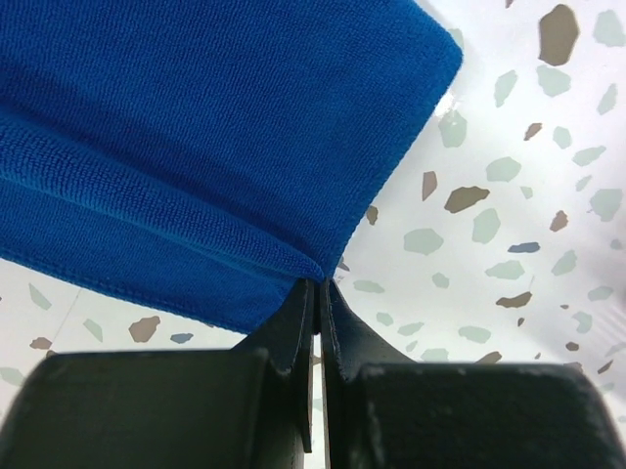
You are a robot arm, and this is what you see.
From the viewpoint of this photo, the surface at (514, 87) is 15cm away.
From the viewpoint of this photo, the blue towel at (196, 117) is 14cm away.
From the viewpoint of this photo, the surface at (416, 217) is 18cm away.
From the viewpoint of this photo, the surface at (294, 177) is 15cm away.
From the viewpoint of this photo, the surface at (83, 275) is 16cm away.
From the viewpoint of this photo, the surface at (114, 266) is 16cm away.
